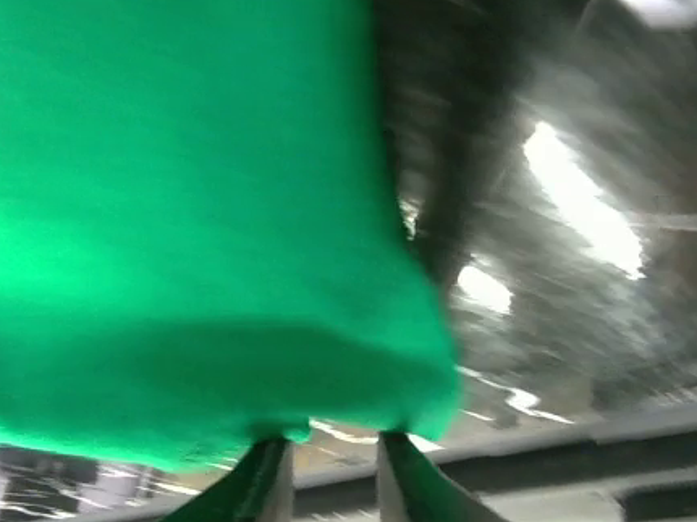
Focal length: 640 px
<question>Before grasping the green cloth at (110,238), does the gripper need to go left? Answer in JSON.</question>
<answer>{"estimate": true}</answer>
